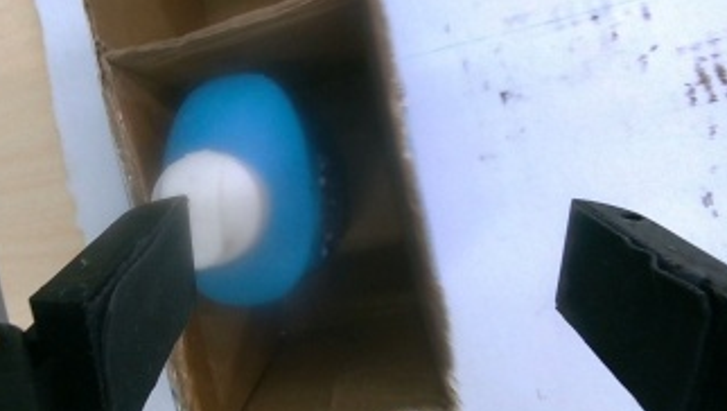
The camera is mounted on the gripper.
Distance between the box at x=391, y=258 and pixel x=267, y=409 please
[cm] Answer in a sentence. The estimated distance from pixel x=267, y=409 to the box at x=391, y=258 is 14.4 cm.
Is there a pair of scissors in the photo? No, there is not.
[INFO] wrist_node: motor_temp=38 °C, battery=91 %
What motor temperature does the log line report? 38 °C
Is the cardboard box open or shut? It is open.
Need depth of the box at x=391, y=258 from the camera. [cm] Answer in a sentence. By my estimate, the box at x=391, y=258 is 32.9 cm from the camera.
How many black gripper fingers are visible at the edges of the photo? There are two black gripper fingers visible.
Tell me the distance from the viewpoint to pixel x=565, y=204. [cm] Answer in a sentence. The camera's distance to pixel x=565, y=204 comes out to 32.8 cm.
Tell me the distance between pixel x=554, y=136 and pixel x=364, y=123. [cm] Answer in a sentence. distance from pixel x=554, y=136 to pixel x=364, y=123 is roughly 12.3 cm
